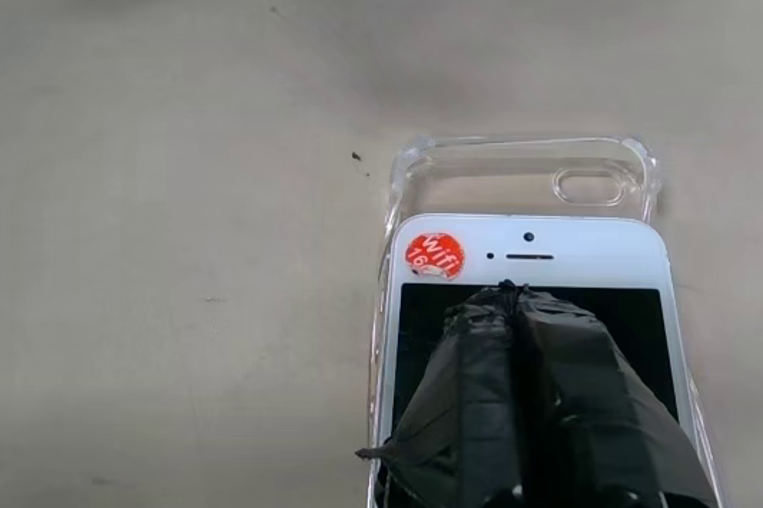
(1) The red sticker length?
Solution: 1.2 centimeters
